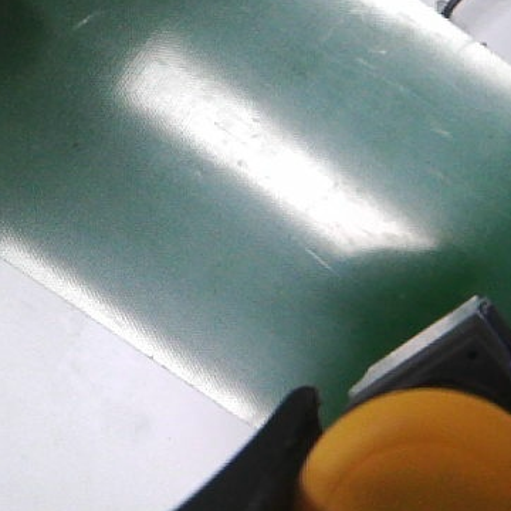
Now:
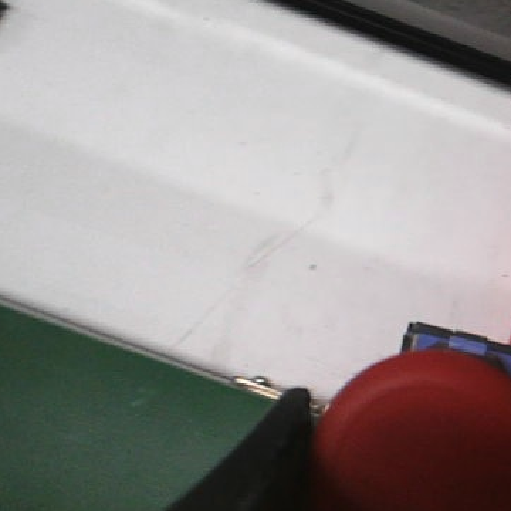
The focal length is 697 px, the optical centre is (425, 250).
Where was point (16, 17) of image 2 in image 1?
out of view
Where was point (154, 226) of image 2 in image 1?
out of view
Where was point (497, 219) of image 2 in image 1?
out of view
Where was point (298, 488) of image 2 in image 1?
on the gripper
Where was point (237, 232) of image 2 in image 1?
out of view
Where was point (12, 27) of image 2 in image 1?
out of view
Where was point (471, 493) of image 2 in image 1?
on the gripper
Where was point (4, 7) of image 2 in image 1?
out of view
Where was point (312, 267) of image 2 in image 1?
out of view
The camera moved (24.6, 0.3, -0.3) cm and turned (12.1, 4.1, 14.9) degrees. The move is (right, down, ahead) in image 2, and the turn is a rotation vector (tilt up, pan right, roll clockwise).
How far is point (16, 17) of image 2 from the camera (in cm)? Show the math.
Same point in image 1: out of view, so can't triangulate
Estimated depth ≈ 34.5 cm
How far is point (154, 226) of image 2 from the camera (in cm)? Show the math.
Same point in image 1: out of view, so can't triangulate
Estimated depth ≈ 32.1 cm
